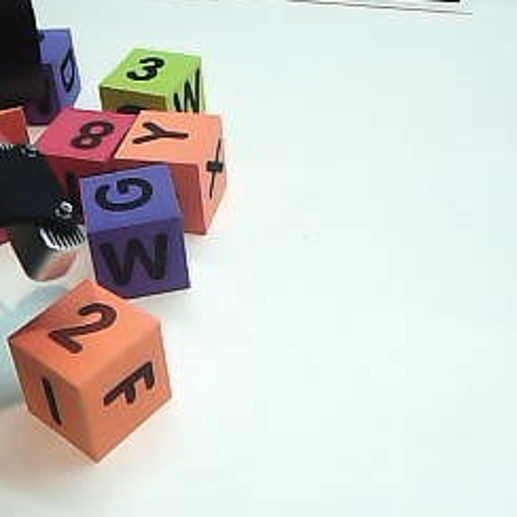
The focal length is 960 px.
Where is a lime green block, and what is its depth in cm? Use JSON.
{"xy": [162, 81], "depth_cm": 60.6}
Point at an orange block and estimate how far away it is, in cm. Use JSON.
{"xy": [90, 361], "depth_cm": 41.8}
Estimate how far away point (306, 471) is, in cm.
41.9
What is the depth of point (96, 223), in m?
0.497
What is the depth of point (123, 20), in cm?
79.7
